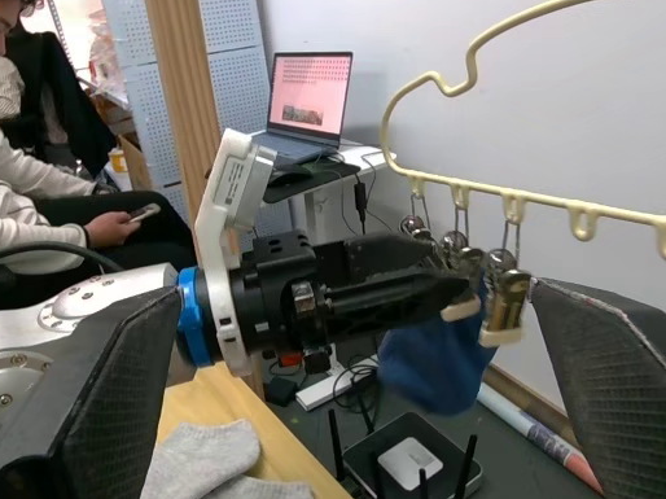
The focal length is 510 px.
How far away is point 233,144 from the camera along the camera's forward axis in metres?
0.212

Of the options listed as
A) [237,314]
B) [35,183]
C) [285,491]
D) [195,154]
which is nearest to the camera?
[237,314]

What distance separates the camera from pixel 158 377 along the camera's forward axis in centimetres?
9.0

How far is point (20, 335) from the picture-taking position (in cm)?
20.6

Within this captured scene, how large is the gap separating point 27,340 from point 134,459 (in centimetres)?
15.7

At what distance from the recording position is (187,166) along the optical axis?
0.608 metres

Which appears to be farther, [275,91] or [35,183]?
[275,91]

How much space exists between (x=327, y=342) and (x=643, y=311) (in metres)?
0.158

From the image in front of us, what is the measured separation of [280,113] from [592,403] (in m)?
1.424

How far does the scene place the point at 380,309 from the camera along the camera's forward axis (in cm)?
22.2

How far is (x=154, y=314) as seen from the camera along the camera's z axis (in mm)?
89

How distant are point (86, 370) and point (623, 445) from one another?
7.9cm

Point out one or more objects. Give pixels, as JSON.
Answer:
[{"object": "blue sock", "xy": [437, 355]}, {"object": "router", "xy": [412, 459]}, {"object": "laptop", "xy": [307, 97]}]

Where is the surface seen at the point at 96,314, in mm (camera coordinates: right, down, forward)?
(-41, 11, 85)

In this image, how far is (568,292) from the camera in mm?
95

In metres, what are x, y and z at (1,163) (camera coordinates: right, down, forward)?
(-0.636, -0.164, 0.935)

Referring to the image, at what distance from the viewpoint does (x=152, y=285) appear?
8.89 inches

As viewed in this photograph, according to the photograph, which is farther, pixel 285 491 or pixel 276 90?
pixel 276 90
